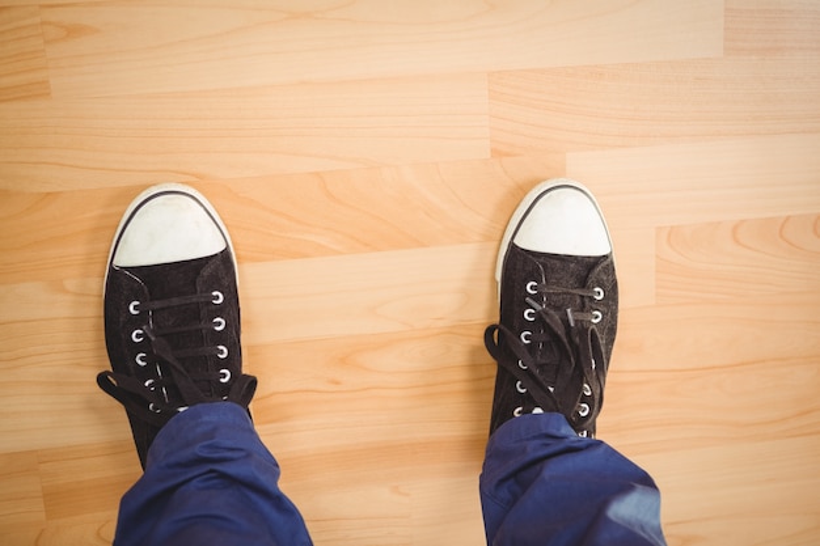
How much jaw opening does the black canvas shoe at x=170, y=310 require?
about 105 mm
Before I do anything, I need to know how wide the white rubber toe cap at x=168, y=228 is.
about 82 mm
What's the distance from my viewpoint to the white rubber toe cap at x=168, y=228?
about 686 mm
